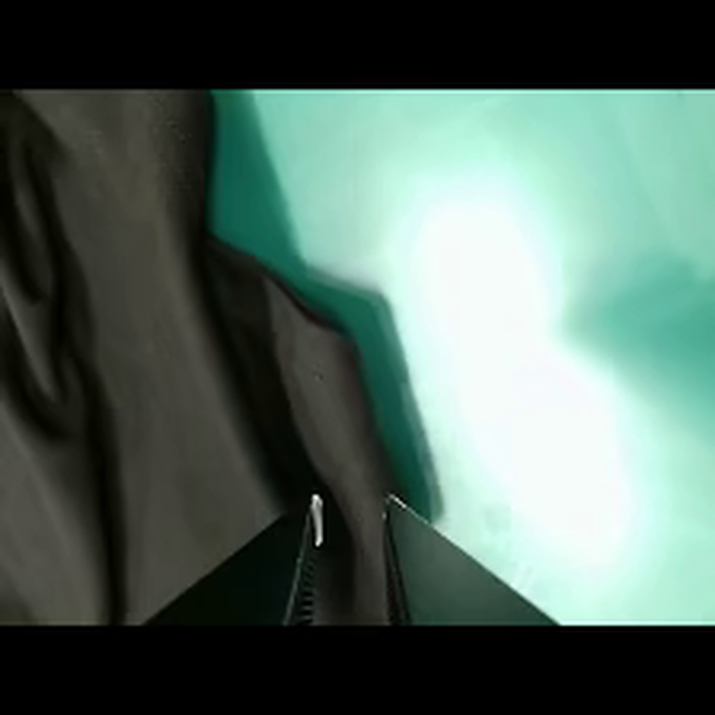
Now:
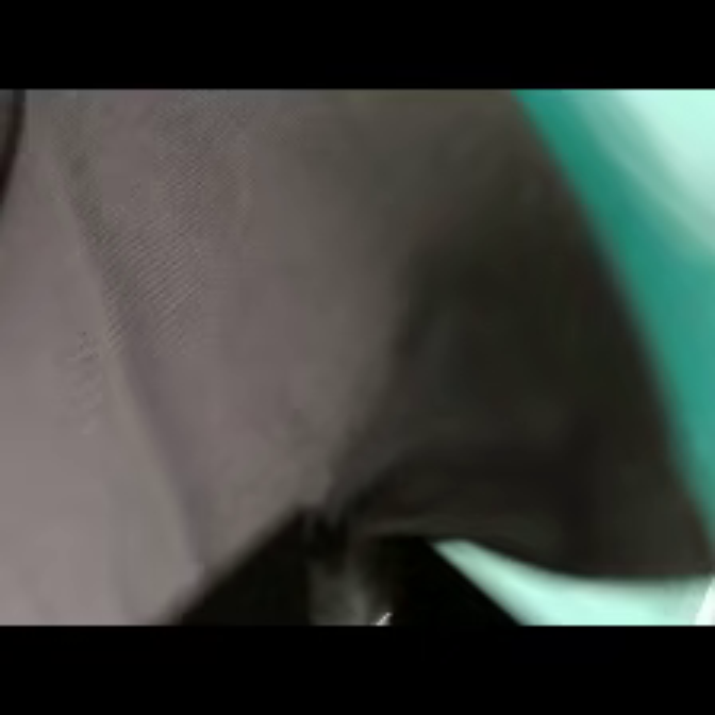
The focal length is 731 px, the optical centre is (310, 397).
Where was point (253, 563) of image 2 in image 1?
on the gripper
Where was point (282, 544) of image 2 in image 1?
on the gripper
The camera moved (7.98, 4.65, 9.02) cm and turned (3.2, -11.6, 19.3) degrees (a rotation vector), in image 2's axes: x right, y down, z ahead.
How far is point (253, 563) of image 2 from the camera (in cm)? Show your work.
In image 1: it moves with the camera, so can't triangulate
Depth ≈ 12.9 cm
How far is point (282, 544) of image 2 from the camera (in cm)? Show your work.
In image 1: it moves with the camera, so can't triangulate
Depth ≈ 13.8 cm
